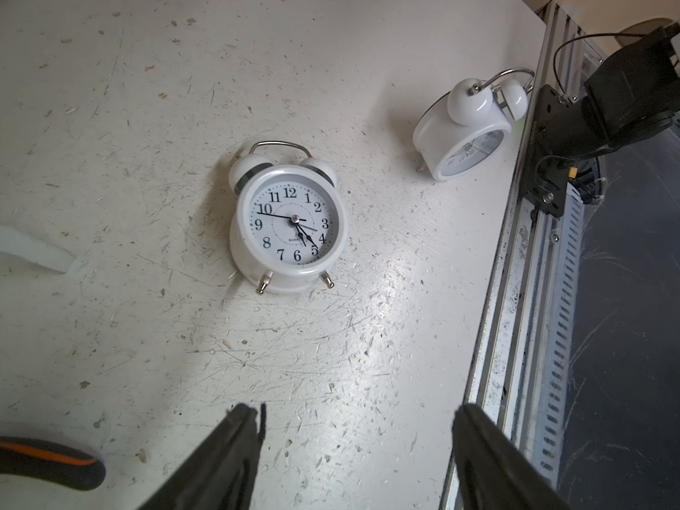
After a 3 in push forward along its pointing axis, is the end effector still shy of the round white twin-bell alarm clock at pixel (464, 126)? Reply YES or NO.
=> YES
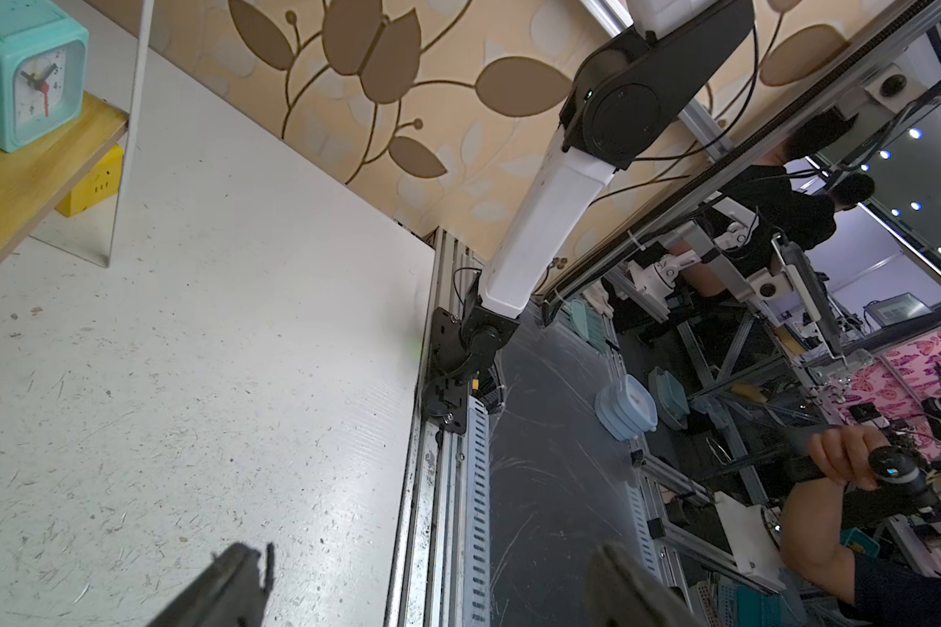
After a 10 in push forward along its pointing axis, is the end effector still shy of the clock at pixel (13, 41)? Reply YES or NO.
=> NO
